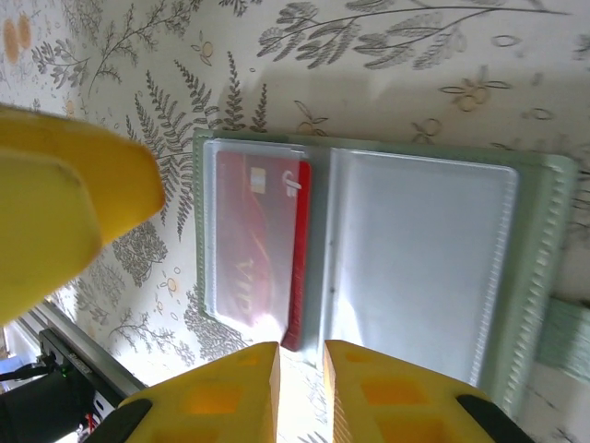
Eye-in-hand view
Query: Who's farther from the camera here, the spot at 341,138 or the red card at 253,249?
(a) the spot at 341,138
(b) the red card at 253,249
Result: b
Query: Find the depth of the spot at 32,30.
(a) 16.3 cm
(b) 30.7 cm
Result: b
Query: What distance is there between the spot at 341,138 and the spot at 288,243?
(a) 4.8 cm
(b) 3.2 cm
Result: a
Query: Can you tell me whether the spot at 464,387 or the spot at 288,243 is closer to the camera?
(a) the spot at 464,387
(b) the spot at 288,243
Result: a
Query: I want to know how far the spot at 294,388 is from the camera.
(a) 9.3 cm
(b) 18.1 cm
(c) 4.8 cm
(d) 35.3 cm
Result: b
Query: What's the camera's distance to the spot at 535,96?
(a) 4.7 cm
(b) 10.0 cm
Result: b
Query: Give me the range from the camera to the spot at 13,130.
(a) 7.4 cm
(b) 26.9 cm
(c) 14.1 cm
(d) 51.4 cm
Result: a
